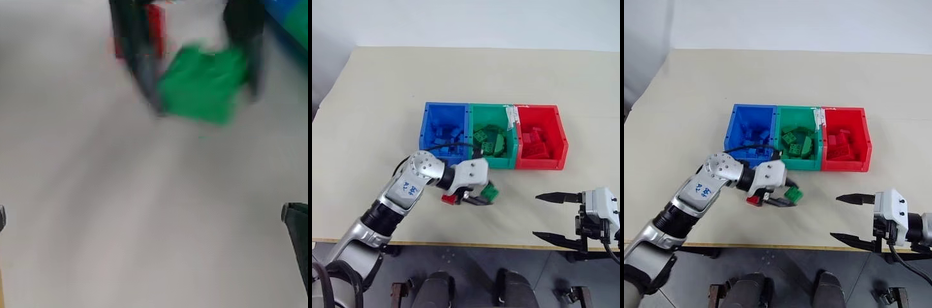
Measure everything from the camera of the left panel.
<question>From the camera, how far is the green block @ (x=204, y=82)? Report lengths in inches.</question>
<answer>7.8 inches.</answer>
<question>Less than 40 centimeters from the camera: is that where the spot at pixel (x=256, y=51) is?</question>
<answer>Yes.</answer>
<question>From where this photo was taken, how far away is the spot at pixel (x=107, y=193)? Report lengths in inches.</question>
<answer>8.4 inches.</answer>
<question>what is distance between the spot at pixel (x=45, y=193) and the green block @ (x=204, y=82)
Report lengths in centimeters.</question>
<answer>9.8 centimeters.</answer>
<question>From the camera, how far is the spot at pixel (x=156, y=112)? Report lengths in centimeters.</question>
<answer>20.3 centimeters.</answer>
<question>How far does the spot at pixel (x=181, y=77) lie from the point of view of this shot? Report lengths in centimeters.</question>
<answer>19.8 centimeters.</answer>
